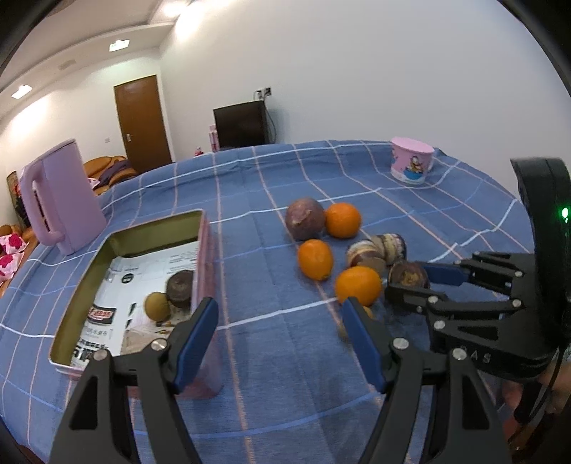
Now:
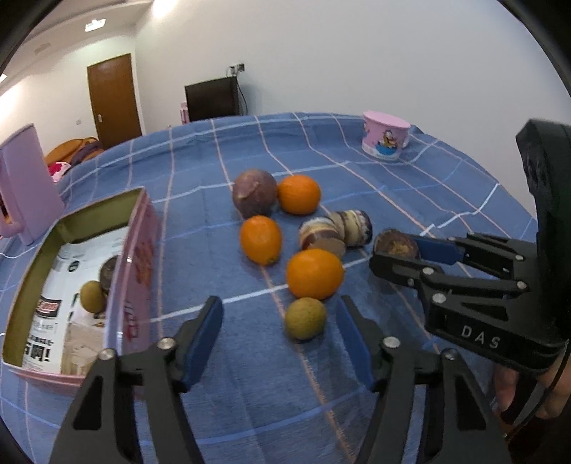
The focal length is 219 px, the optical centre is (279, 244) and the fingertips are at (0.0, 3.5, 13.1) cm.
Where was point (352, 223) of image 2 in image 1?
[390, 244]
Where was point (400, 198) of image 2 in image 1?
[427, 220]
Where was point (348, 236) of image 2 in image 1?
[387, 256]
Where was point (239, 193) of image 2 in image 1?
[294, 220]
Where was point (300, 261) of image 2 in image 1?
[346, 277]
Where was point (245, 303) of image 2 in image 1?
[305, 313]
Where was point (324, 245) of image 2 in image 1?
[369, 264]
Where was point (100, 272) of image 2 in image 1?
[165, 284]
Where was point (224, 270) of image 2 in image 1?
[284, 285]
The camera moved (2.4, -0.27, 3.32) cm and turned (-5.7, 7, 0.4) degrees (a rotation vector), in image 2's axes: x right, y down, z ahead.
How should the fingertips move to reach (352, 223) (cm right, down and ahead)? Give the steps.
In image 1: (390, 244)
Lens distortion: small
Without the rotation = (390, 244) rotated by (5.7, -7, -0.4) degrees = (359, 222)
Parallax in x = 359 − 352 = 7 px, too small to triangulate
Depth by eye ≈ 17.3 cm
Right of the camera ≈ 6.1 cm
Down from the camera ≈ -1.7 cm
From the fingertips = (right, down, depth) − fingertips = (6.1, -1.7, 17.3) − (0.0, 3.5, 13.1) = (6.1, -5.2, 4.2) cm
Between the fingers? no
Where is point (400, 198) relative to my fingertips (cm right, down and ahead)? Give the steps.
In image 1: (427, 220)
Lens distortion: too large to triangulate
Depth by eye ≈ 24.7 cm
Right of the camera ≈ 15.6 cm
Down from the camera ≈ -5.9 cm
From the fingertips = (right, down, depth) − fingertips = (15.6, -5.9, 24.7) − (0.0, 3.5, 13.1) = (15.6, -9.4, 11.6) cm
Between the fingers? no
